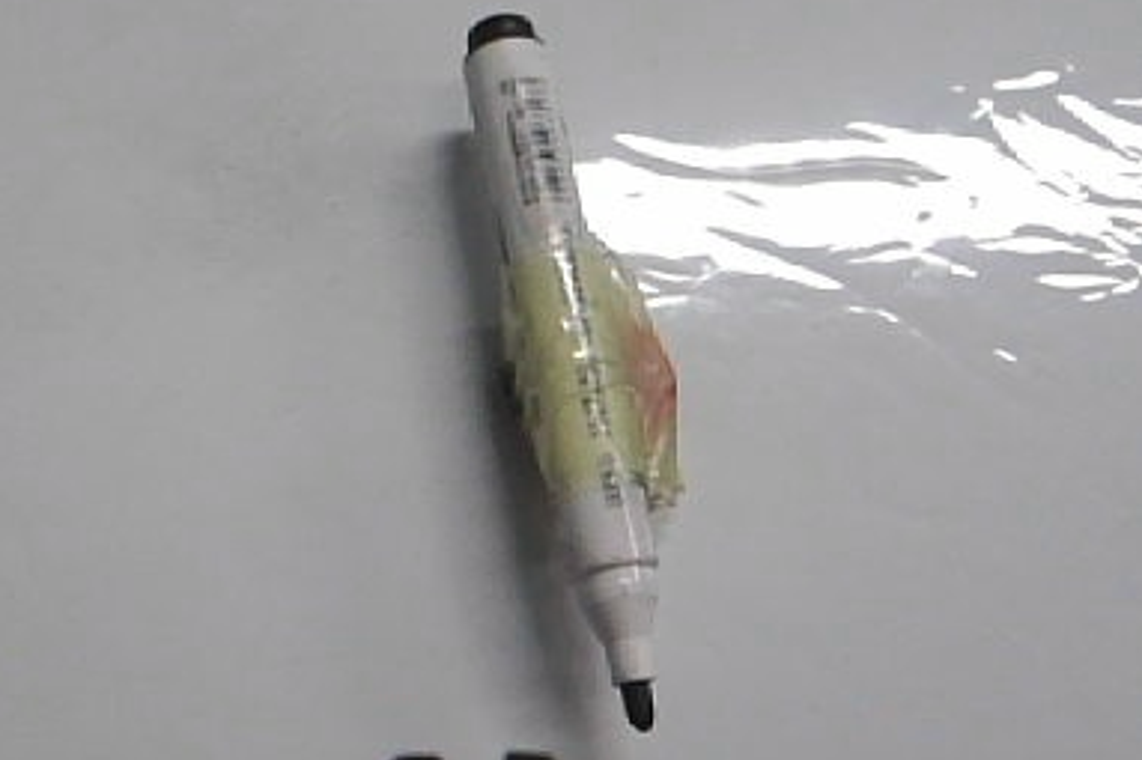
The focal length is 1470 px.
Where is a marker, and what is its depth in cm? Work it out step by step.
Location: (591, 368)
Endpoints: (482, 22), (655, 580)
Span in pixels = sqrt((655 - 482)**2 + (580 - 22)**2) = 584 px
Physical span ~ 10.6 cm
Depth = focal length * physical span / span in pixels = 1470 * 10.6 / 584 = 26.7 cm
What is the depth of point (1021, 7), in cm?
29.9
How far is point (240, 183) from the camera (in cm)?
28.2
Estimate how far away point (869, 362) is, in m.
0.272
